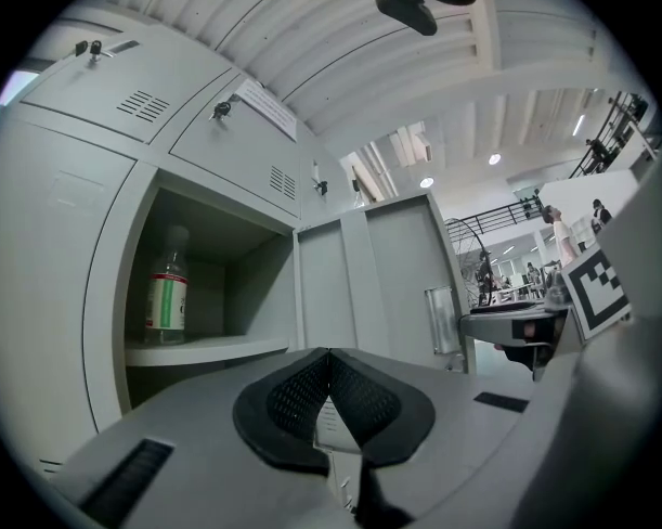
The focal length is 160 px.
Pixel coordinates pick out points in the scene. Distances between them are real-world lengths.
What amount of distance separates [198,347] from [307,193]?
0.39 metres

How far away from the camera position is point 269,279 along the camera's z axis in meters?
0.37

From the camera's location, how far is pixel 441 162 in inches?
152.87

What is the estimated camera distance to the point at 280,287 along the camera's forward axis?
13.41 inches

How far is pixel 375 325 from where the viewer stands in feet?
0.73

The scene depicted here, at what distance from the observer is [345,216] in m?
0.28

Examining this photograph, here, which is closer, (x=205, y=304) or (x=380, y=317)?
(x=380, y=317)

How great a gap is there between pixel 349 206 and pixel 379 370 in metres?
0.62

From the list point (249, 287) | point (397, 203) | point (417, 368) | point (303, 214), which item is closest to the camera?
point (417, 368)

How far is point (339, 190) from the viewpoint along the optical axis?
1.913 ft

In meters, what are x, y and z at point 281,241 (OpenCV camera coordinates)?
(-0.114, -0.054, 0.362)

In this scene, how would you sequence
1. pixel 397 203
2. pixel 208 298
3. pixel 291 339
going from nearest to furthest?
pixel 397 203 → pixel 291 339 → pixel 208 298

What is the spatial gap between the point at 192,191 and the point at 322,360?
0.26m

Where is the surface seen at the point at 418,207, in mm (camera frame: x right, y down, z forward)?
(141, -92, 238)

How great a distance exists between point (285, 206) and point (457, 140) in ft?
18.31

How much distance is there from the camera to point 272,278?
361 millimetres

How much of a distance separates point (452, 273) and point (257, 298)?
0.41 m

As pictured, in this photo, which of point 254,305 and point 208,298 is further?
point 208,298

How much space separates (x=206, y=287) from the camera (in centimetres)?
46.6

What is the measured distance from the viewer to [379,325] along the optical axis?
22.0cm

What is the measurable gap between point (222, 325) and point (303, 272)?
16.35 inches

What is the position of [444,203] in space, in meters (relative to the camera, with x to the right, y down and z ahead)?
(3.496, -1.892, 4.288)

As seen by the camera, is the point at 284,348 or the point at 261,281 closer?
the point at 284,348
